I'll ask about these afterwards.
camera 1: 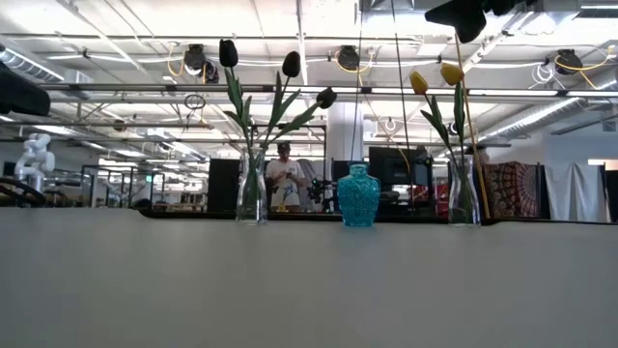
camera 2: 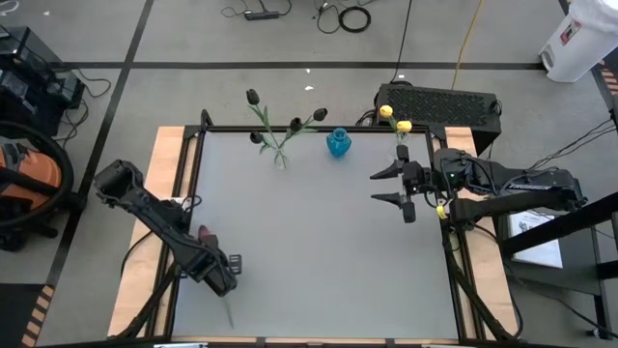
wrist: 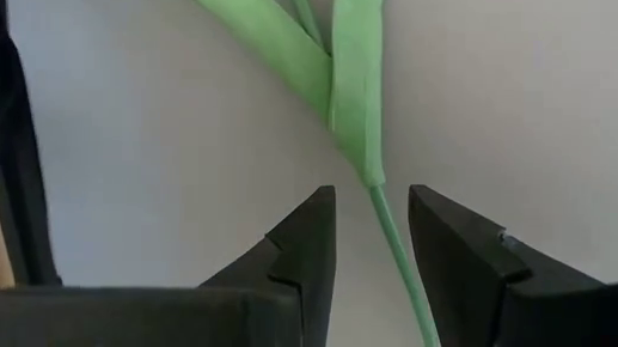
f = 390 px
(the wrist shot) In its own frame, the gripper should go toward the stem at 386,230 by 1 centimeter to the right and 2 centimeters down.
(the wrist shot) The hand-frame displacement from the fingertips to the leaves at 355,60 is 0 centimeters to the left, 4 centimeters up and 1 centimeter forward.
